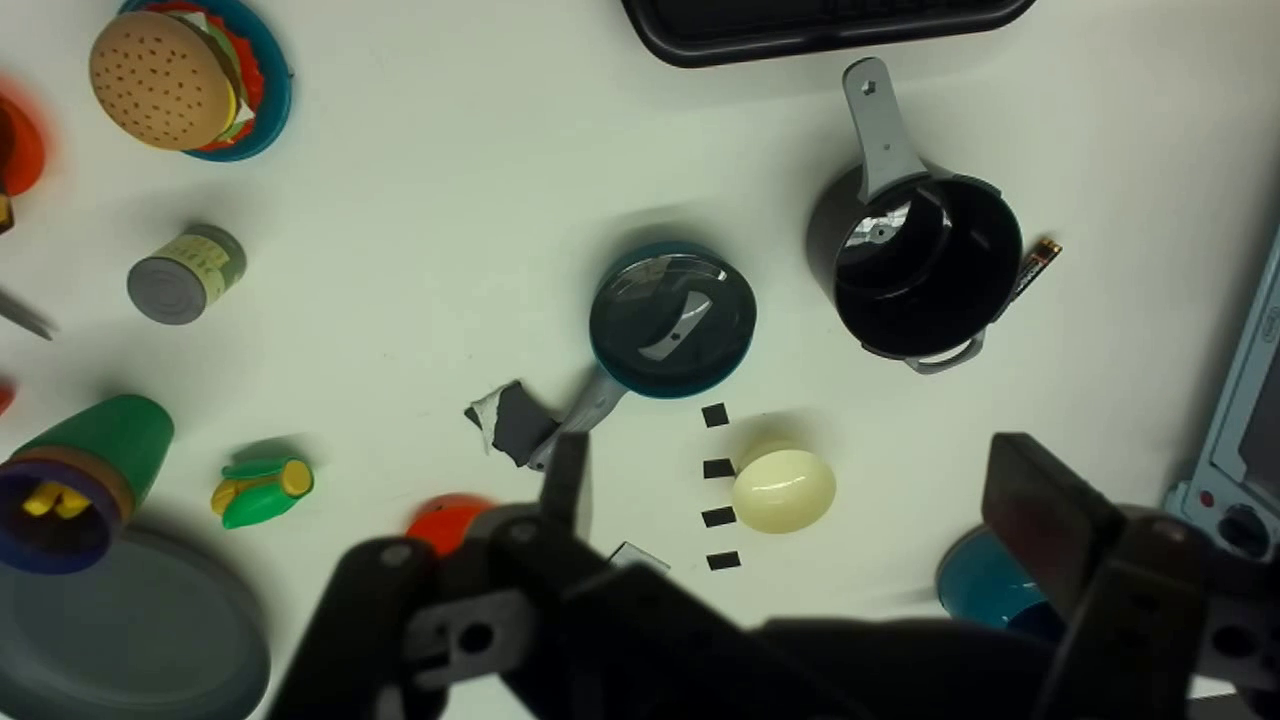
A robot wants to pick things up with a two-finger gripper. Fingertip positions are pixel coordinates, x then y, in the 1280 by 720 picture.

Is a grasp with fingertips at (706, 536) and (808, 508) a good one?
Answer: No

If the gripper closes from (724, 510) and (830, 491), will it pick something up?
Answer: Yes

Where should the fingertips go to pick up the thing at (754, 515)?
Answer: [[723, 491], [829, 453]]

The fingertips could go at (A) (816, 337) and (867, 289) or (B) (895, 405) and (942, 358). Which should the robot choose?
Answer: A

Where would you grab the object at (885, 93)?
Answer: [[780, 268], [860, 267]]

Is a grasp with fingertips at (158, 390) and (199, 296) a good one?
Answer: No

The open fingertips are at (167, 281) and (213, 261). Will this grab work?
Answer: No

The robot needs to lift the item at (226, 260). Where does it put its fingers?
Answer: [[148, 231], [232, 310]]

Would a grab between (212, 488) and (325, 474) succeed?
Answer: No

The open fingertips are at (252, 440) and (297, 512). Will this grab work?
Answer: Yes

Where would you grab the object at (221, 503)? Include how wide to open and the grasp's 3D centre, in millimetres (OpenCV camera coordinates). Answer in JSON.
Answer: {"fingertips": [[236, 434], [301, 517]], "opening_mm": 85, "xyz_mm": [-281, 87, 553]}

